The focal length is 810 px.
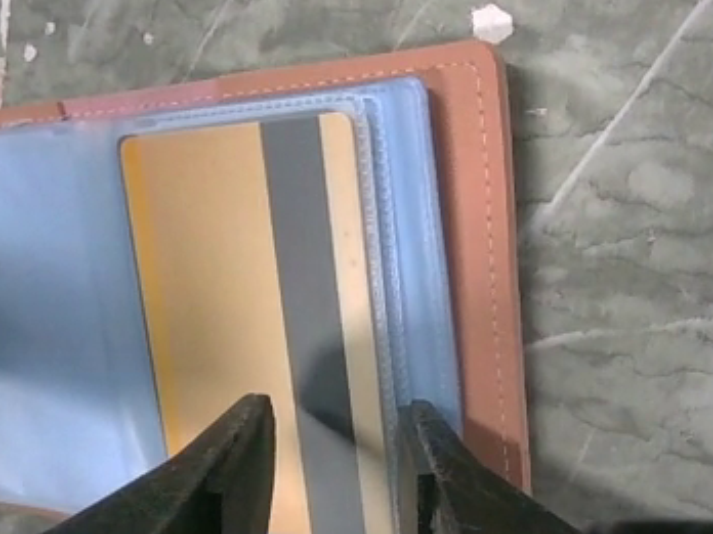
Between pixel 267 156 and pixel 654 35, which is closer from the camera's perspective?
pixel 654 35

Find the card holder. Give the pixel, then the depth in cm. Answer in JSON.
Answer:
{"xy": [484, 242], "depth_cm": 13.9}

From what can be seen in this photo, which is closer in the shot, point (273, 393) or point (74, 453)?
point (273, 393)

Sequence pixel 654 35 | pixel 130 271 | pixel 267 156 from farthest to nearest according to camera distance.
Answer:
pixel 130 271 → pixel 267 156 → pixel 654 35

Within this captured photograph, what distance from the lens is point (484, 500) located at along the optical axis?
92mm

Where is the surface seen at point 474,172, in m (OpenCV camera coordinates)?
(0.020, -0.016, 0.139)

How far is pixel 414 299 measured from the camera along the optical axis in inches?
5.63

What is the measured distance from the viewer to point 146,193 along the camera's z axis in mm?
168

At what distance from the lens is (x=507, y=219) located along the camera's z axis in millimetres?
138

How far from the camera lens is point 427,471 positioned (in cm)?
10.8

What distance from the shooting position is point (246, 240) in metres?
0.158

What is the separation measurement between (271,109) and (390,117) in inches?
1.00

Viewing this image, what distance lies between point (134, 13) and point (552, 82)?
0.092 meters

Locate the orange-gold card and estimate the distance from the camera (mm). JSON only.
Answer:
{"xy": [197, 283], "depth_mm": 165}

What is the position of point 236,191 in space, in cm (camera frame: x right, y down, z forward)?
(-2.3, -1.4, 15.7)

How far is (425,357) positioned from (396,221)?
0.025m

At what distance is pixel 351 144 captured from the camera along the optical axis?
14.3 centimetres

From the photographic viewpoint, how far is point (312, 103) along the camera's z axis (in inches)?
5.81

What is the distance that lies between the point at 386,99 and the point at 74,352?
0.320 feet
